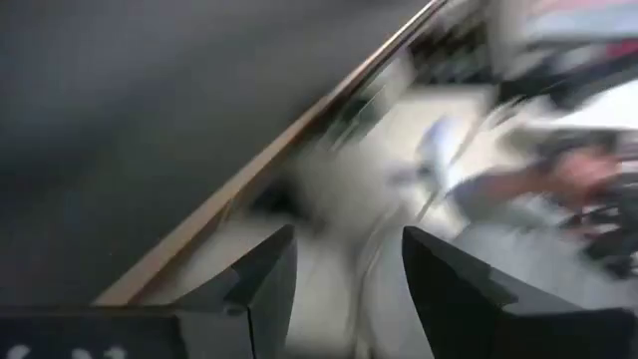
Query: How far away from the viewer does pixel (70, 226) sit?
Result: 18.2 cm
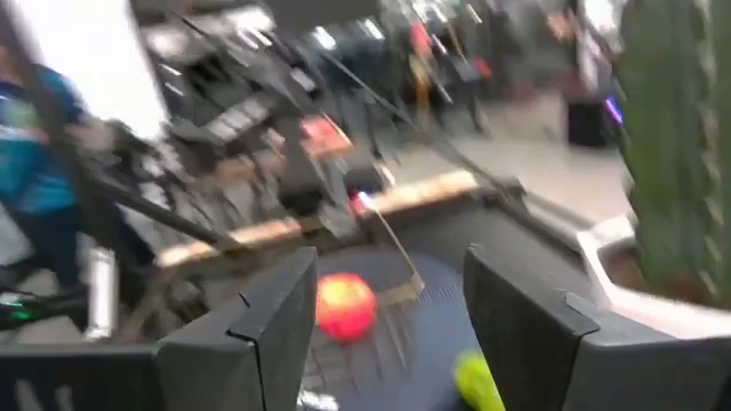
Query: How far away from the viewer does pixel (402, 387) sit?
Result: 33.9 cm
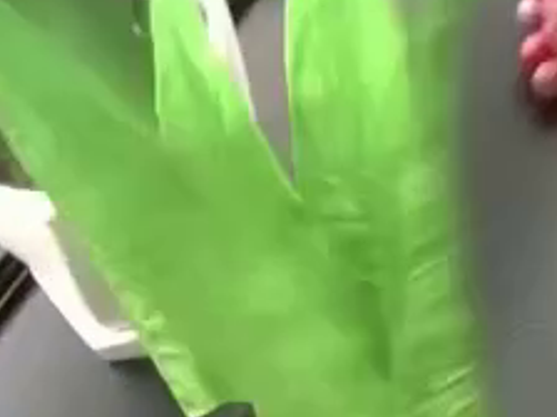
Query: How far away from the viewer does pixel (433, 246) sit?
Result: 15.1 cm
